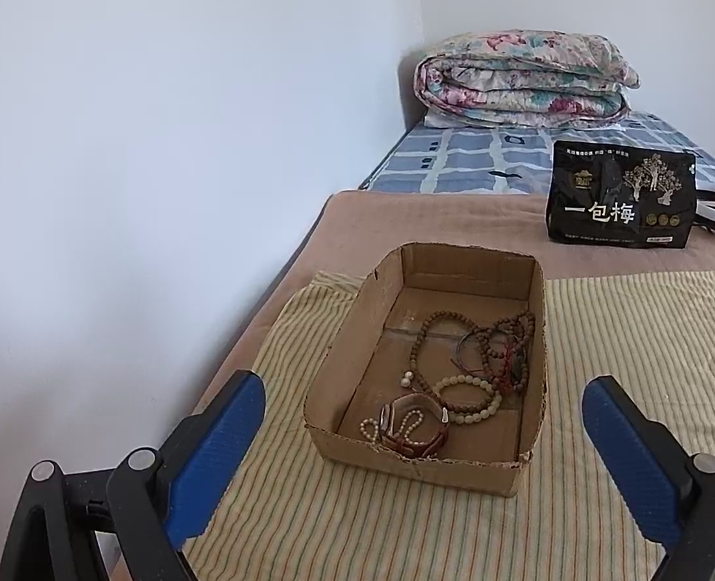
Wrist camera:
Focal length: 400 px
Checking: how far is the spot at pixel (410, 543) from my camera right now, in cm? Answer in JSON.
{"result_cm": 25.1}
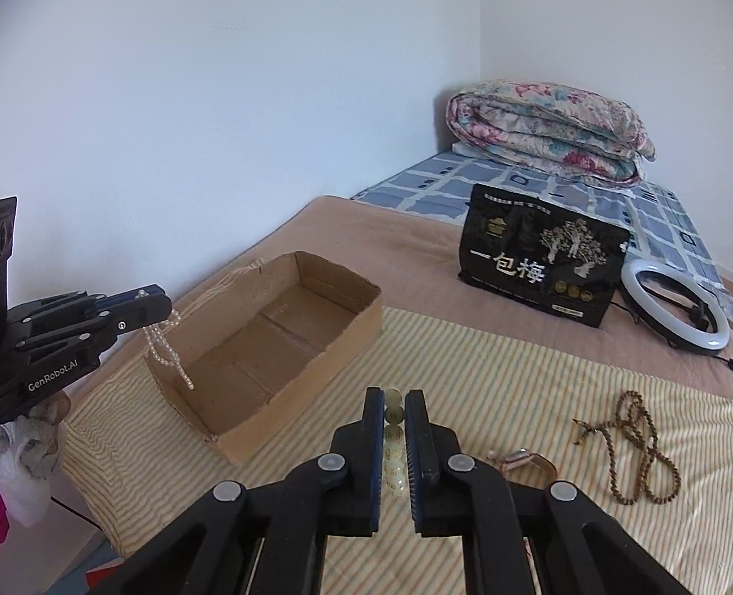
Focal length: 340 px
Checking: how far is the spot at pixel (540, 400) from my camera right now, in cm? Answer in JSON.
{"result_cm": 31.9}
